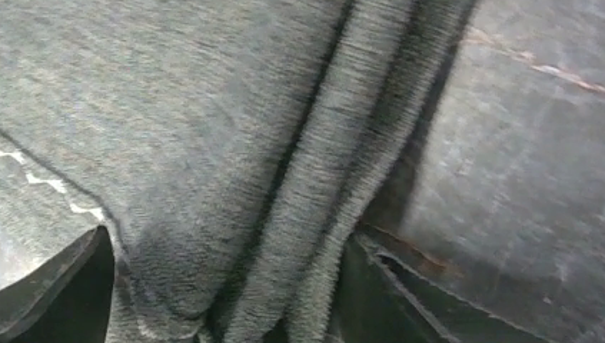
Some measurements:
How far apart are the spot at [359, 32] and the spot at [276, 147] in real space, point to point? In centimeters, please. About 3.0 centimeters.
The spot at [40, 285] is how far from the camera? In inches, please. About 3.9 inches.
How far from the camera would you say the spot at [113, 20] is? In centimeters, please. Looks like 17.4 centimeters.
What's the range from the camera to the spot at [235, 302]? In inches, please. About 5.7 inches.
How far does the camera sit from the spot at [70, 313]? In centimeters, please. 10.4 centimeters.
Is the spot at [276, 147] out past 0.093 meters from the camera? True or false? True
